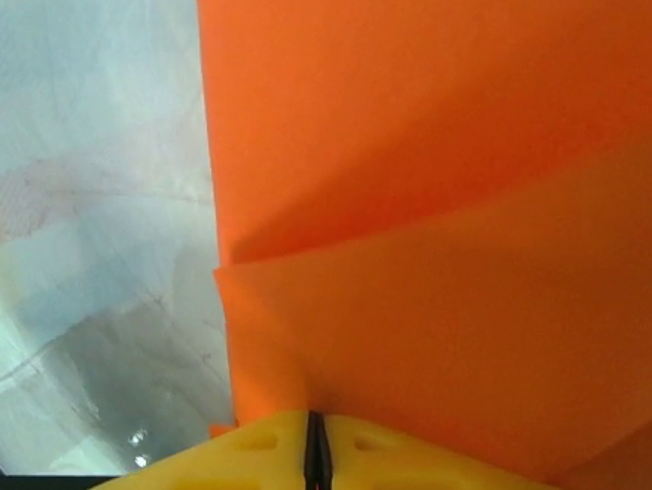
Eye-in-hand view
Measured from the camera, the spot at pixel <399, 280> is 2.8 inches away.
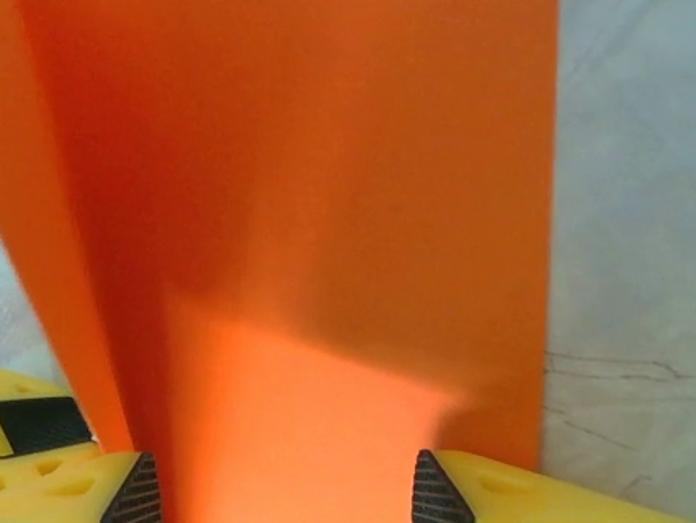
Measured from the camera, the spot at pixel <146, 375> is 5.0 inches away.
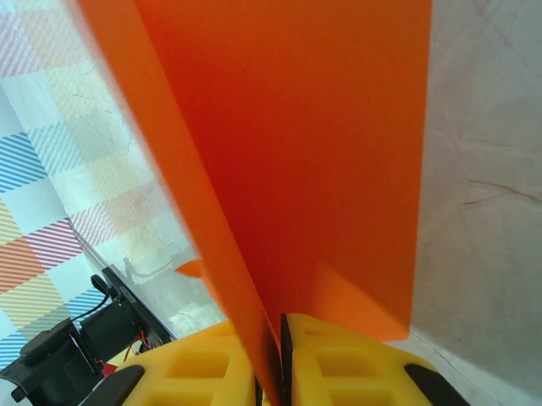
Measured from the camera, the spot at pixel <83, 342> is 15.6 inches away.
